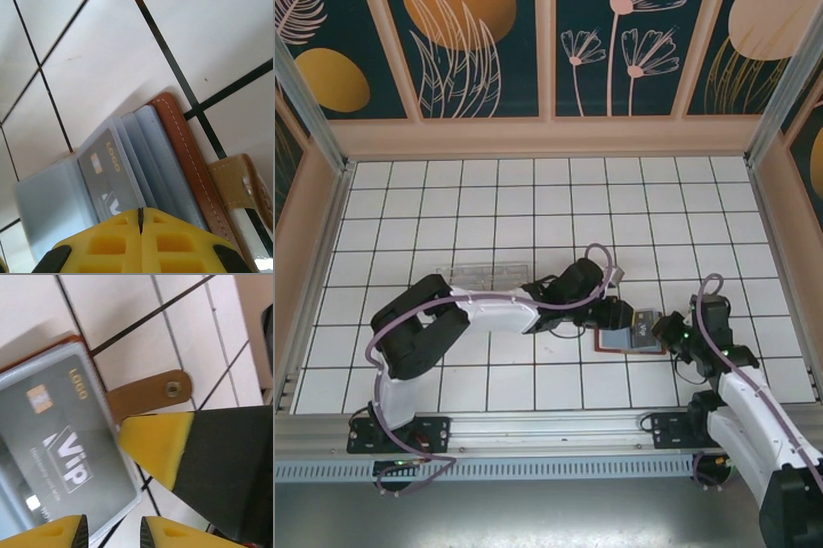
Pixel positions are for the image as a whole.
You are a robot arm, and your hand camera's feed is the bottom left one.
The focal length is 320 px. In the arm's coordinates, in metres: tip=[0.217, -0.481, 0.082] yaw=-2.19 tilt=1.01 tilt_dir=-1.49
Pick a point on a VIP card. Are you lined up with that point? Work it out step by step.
VIP card: at (56, 453)
Spot straight below the gripper: (4, 507)
Offset right in the picture: about 0.025 m
Offset up in the picture: about 0.022 m
Picture right, in the arm's axes = (cos(yaw), sin(yaw)) = (cos(-2.19), sin(-2.19)) = (-0.580, -0.814)
Picture up, in the arm's axes = (-sin(yaw), cos(yaw)) = (0.814, -0.580)
Move = offset right * picture right + offset up * picture up = 0.025 * (-0.580, -0.814) + 0.022 * (0.814, -0.580) = (0.003, -0.033) m
Goal = tip + move = (0.217, -0.481) + (0.003, -0.033) = (0.220, -0.514) m
Length of the move = sqrt(0.003^2 + (-0.033)^2) = 0.033 m
Lined up (within 0.02 m)? 0.033 >= 0.02, so no
